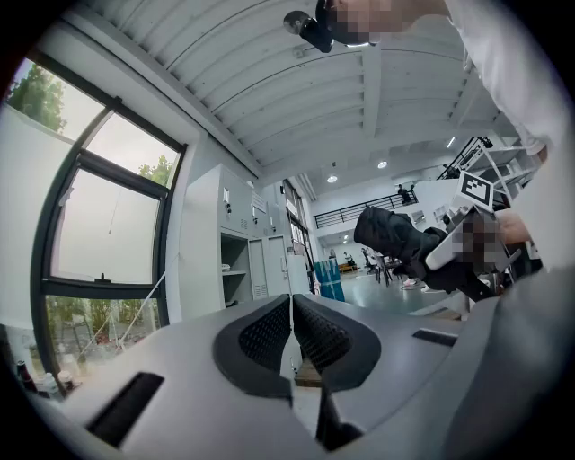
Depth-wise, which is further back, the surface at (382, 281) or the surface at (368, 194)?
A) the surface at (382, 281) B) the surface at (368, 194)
B
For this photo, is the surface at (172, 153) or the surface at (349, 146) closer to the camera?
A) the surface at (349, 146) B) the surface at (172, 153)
B
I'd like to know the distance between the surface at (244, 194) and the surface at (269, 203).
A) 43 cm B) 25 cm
A
